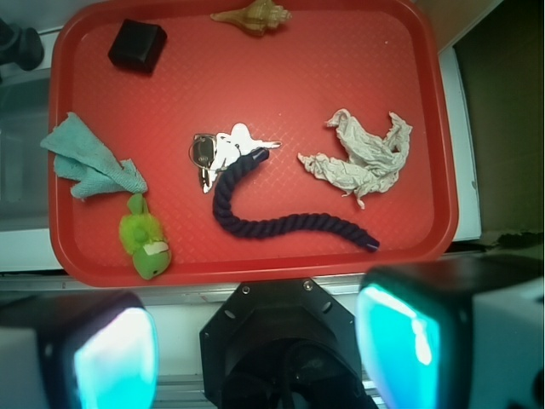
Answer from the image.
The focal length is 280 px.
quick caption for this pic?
Gripper above a tray of small objects

How far does the green plush toy @ (144, 239) lie from the point of view of this shot?
251 millimetres

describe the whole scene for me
A red tray holds a bunch of keys, a dark braided rope, a teal cloth, a green and yellow fuzzy toy, a black block, a spiky shell and a crumpled off-white sheet. The items are spread out, with the rope end touching the keys. Gripper fingers with glowing cyan pads show at the bottom of the view.

How far would I have to move to get from the blue cloth @ (90, 163) to the green plush toy @ (144, 239) in a straight line?
87 millimetres

Find the distance between the red tray @ (255, 84) and the camera.
281 millimetres

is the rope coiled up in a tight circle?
No, the rope is laid out in a loose curve.

